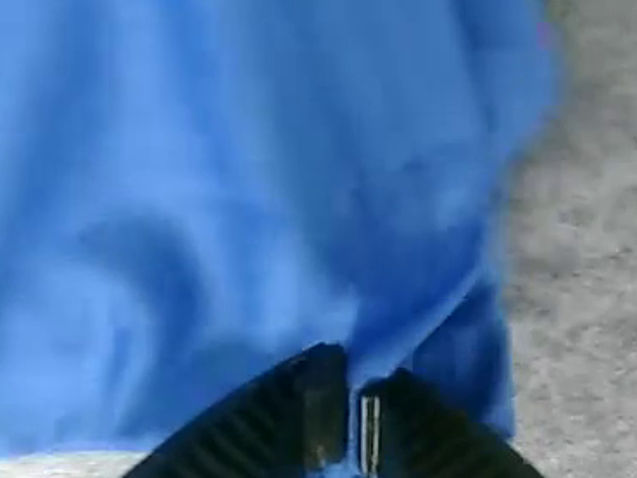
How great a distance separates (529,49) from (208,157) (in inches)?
2.13

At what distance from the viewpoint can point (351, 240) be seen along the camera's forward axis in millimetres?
132

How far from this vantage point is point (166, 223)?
0.14 metres

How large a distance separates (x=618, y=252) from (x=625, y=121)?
0.03 metres

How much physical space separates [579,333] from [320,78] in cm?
7.8

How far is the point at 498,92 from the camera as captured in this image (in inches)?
4.61

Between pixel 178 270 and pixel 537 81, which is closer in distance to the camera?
pixel 537 81

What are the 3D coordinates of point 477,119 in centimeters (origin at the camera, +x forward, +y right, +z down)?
(11.9, 2.5, -1.9)

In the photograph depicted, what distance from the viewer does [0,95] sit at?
0.13 metres

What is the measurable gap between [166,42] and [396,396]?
6.6cm

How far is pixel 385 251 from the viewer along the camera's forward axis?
0.436 ft

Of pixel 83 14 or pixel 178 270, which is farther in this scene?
pixel 178 270

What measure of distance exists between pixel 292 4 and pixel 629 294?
85mm

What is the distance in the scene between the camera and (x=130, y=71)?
0.13 meters

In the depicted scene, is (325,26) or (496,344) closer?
(325,26)

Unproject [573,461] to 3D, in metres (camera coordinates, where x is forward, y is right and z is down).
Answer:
(0.182, 0.061, 0.054)

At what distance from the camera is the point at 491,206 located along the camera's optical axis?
13.1 cm

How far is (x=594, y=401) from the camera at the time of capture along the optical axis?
0.550 ft

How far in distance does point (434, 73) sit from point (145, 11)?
0.144 ft

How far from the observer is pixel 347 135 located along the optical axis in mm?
124

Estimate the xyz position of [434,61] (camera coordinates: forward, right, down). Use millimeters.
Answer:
(115, 17, -27)
